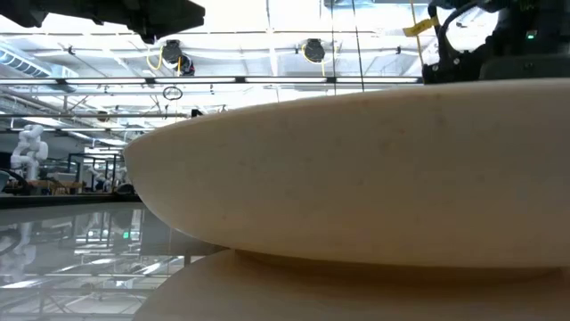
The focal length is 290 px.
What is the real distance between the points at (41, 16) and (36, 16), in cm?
1.4
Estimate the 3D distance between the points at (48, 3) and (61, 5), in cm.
1.3
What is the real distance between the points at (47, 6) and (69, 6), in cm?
2.5
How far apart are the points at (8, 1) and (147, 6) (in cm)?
17.6
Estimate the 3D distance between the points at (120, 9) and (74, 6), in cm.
5.4
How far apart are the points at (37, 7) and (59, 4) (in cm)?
2.9
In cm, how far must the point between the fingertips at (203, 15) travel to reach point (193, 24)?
2.4
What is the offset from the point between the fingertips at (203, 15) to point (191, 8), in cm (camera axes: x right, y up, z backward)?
-0.8, -0.5, 3.0
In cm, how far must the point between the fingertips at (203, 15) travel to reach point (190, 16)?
3.1
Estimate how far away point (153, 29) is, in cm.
44.2
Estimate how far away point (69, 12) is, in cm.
37.4
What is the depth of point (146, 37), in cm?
45.8
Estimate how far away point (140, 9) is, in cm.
34.0
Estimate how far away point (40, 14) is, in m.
0.372
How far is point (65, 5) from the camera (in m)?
0.365
